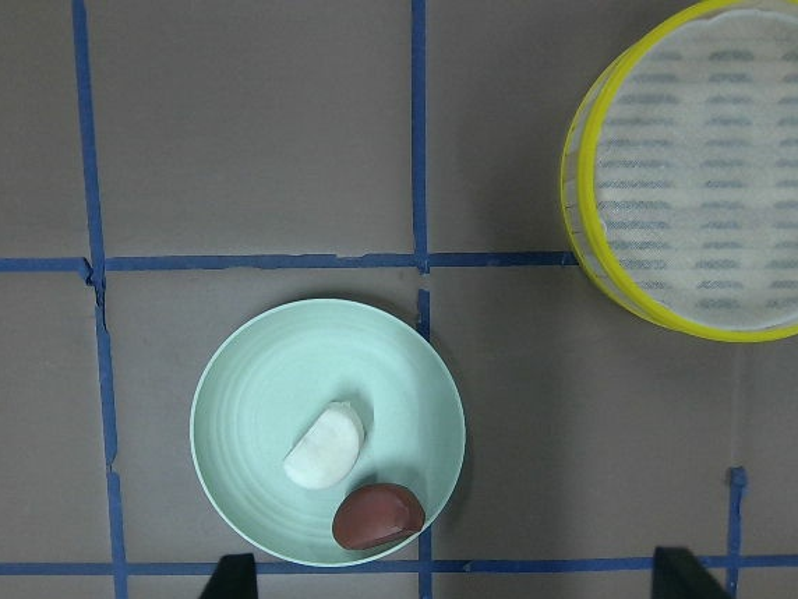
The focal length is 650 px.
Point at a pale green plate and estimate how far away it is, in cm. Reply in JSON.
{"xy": [307, 355], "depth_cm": 48.5}
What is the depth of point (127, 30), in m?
0.461
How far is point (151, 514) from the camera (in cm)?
50.6
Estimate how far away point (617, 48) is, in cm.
45.9
